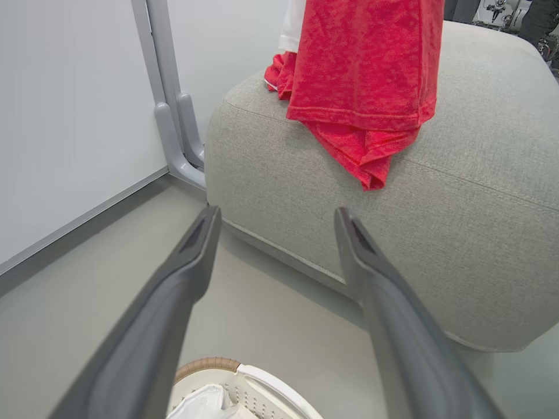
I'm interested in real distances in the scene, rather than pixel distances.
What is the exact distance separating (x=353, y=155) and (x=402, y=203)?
84 millimetres

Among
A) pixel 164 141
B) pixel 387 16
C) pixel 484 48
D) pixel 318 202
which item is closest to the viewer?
pixel 387 16

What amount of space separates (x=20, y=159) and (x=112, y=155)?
0.173 metres

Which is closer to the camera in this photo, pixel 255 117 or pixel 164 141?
pixel 255 117

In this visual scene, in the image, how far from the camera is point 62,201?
1.823 ft

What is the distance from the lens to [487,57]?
527 millimetres

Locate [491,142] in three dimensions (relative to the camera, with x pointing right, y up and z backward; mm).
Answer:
(252, 80, -342)

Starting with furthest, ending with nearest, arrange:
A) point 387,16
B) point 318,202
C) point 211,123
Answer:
point 211,123 → point 318,202 → point 387,16

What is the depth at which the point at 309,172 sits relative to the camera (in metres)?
0.397

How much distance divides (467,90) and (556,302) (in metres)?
0.305

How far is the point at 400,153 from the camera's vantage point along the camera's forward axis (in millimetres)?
353

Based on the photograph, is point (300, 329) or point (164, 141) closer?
point (300, 329)

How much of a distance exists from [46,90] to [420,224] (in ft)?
2.044

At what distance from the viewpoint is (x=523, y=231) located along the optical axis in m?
0.306

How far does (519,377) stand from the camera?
47.3cm

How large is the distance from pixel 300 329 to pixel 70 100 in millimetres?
599

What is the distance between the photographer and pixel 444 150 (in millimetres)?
343

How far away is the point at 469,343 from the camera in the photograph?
396mm

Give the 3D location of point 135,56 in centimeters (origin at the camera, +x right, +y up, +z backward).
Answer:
(-29.7, 31.9, -58.3)

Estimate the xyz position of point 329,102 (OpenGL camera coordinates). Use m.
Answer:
(0.063, 0.135, -0.364)

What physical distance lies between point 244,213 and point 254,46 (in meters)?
0.627

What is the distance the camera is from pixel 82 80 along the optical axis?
1.670 feet

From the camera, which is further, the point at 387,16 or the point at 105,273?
the point at 105,273
